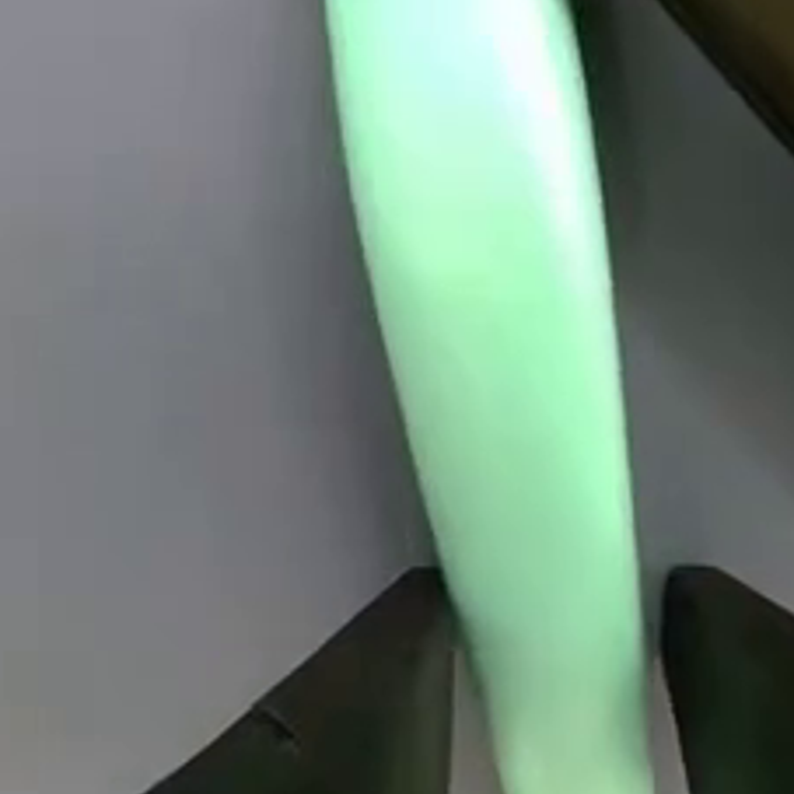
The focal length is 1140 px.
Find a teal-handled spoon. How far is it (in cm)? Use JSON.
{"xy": [505, 271], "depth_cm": 8.6}
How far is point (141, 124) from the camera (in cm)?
8.9
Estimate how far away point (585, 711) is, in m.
0.097
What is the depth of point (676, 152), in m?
0.087
